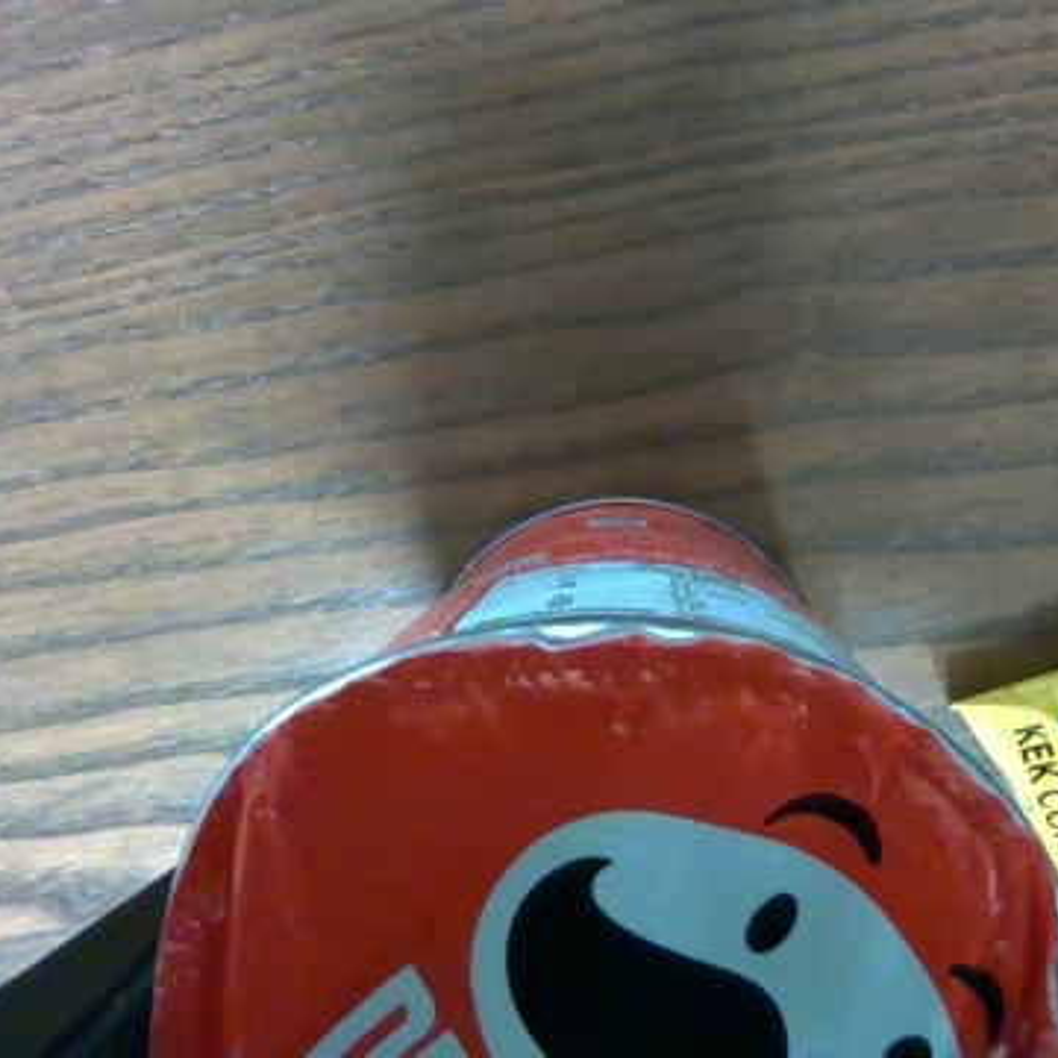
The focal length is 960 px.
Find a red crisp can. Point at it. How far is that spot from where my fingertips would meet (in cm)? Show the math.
Where the fingertips would meet: pixel (597, 868), depth ≈ 9.5 cm
Red crisp can: pixel (603, 836), depth ≈ 6.0 cm
Ahead = object depth - fingertip depth = 6.0 - 9.5 = -3.5 cm
Right of the fingertips ≈ 0.1 cm
Down from the fingertips ≈ -1.5 cm
Straight-line distance = √(ahead² + right² + down²) = √((-3.5)² + 0.1² + (-1.5)²) = 3.8 cm
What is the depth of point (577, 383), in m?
0.16
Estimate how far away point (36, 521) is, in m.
0.16
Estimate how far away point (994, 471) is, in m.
0.16
